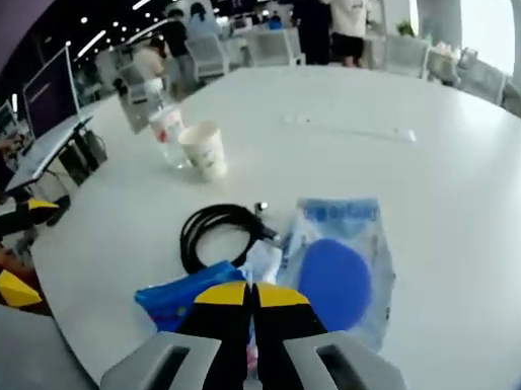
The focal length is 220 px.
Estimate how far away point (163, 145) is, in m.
0.36
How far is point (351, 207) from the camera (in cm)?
22.5
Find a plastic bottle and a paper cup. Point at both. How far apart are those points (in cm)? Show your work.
Plastic bottle: pixel (163, 111), depth ≈ 32.4 cm
Paper cup: pixel (200, 134), depth ≈ 33.9 cm
Offset across the image ≈ 7.4 cm
Depth offset = 33.9 − 32.4 = 1.5 cm
Total distance = √(offset across the image² + depth offset²) = √(7.4² + 1.5²) = 7.6 cm
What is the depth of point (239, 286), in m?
0.10
